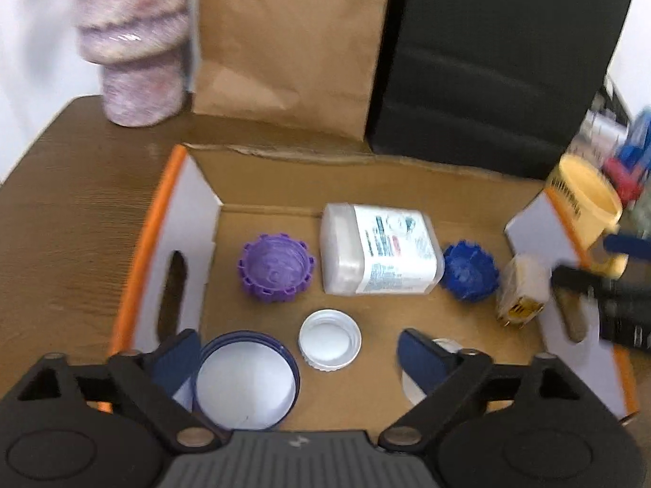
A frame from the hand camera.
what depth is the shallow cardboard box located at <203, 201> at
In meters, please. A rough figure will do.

0.27

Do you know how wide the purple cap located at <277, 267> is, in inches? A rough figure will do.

2

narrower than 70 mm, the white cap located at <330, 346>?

Yep.

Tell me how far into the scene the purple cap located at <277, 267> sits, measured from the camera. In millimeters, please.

249

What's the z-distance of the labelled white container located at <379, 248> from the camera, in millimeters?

239

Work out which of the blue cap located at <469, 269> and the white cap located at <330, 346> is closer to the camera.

white cap

